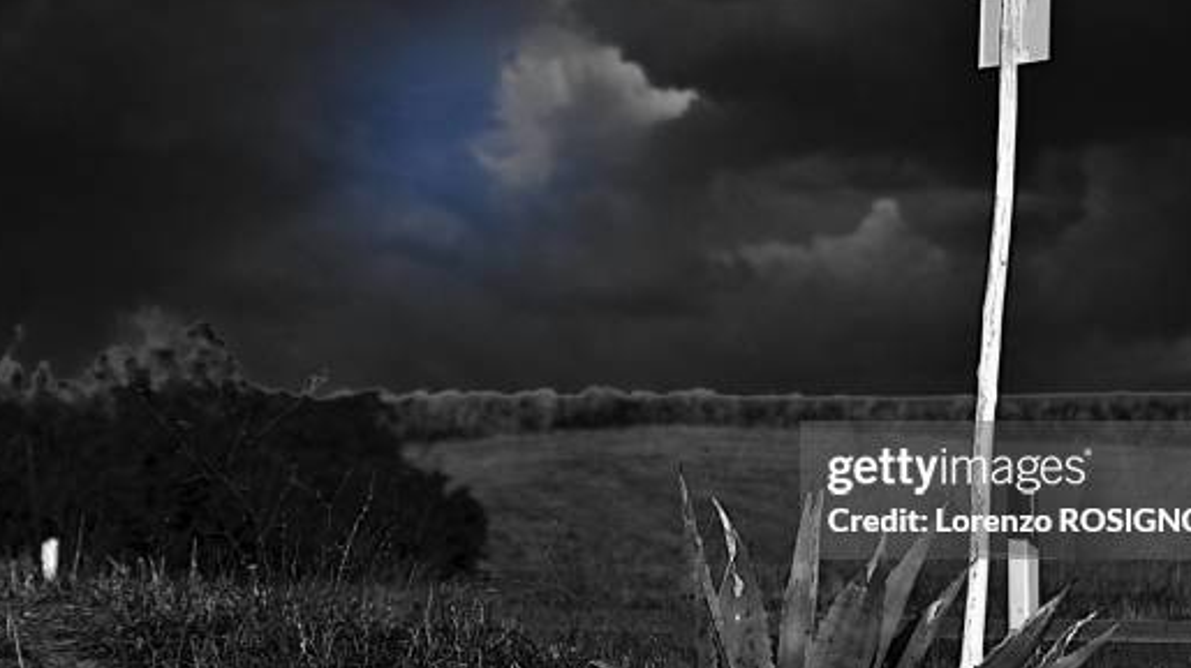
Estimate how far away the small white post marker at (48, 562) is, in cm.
953.9
